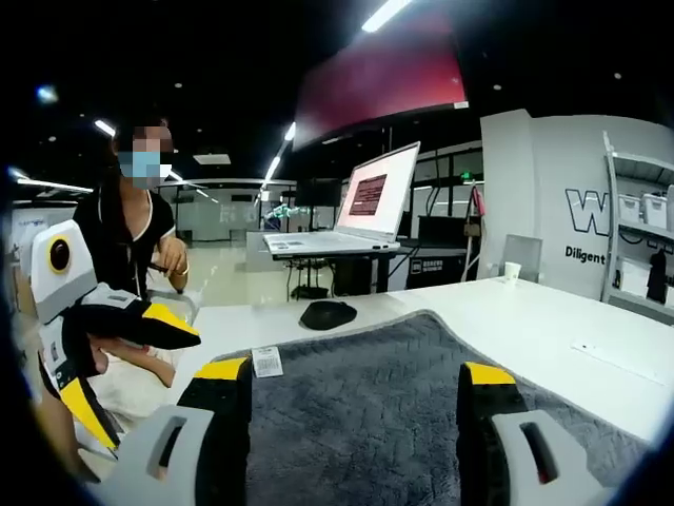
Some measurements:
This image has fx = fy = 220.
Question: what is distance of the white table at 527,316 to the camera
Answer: About 38.8 centimetres

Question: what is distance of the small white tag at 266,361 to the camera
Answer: About 21.4 centimetres

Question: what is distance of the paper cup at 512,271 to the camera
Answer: About 69.5 centimetres

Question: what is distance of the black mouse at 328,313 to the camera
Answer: About 35.8 centimetres

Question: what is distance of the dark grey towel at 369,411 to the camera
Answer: About 16.9 centimetres

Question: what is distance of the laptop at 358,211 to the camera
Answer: About 61.8 centimetres

